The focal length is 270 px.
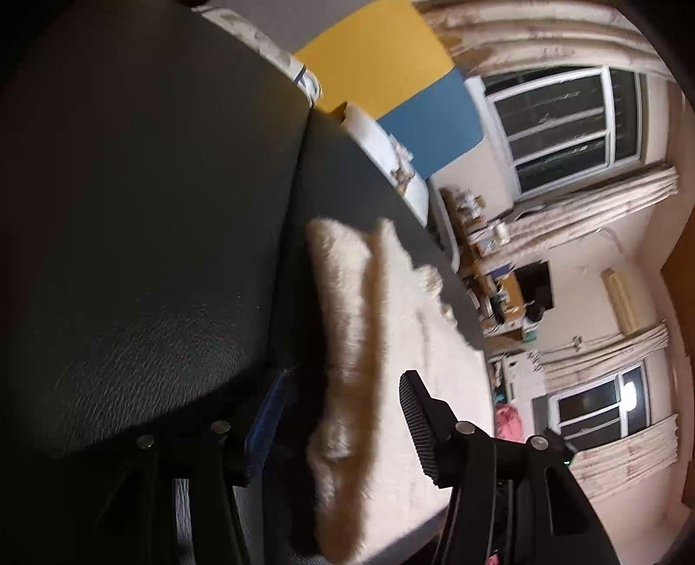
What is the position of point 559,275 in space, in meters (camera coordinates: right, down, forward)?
(2.259, -0.295, 2.088)

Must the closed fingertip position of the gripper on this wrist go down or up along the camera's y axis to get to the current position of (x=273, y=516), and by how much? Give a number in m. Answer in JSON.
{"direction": "down", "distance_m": 0.075}

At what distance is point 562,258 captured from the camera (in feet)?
6.26

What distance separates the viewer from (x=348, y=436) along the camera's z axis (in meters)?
0.12

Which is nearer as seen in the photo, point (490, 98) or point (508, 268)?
point (490, 98)

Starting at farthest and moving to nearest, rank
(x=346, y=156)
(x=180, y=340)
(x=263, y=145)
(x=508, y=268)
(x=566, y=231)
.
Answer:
1. (x=508, y=268)
2. (x=566, y=231)
3. (x=346, y=156)
4. (x=263, y=145)
5. (x=180, y=340)

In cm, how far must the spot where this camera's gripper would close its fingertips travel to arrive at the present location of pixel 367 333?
3.3

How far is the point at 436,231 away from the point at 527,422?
2616 mm

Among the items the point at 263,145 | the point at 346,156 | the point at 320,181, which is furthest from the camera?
the point at 346,156

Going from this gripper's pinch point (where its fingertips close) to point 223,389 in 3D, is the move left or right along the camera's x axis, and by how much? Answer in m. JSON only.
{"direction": "left", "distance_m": 0.055}

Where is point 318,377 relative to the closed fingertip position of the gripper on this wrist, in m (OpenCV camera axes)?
(-0.014, 0.011, 0.034)

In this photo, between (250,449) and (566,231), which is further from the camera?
(566,231)

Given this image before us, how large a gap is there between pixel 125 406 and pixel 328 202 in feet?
0.74

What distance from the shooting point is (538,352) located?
2.49m

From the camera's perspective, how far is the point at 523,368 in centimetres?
245.2

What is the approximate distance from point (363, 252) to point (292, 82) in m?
0.31

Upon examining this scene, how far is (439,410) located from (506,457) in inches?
1.27

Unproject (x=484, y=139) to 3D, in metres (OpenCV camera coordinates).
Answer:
(0.797, -0.911, 1.122)

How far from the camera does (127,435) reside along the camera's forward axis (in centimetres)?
6.8

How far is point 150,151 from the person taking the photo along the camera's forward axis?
0.10 m

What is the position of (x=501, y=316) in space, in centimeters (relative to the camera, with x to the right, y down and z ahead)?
(127.9, 9.5, 185.9)

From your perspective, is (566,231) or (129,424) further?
(566,231)

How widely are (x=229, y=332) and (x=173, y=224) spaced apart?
0.208 ft

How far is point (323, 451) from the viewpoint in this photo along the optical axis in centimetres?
12.1

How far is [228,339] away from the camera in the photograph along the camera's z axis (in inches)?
4.89

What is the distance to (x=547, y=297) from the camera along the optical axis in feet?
7.38

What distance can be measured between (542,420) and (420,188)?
113.55 inches
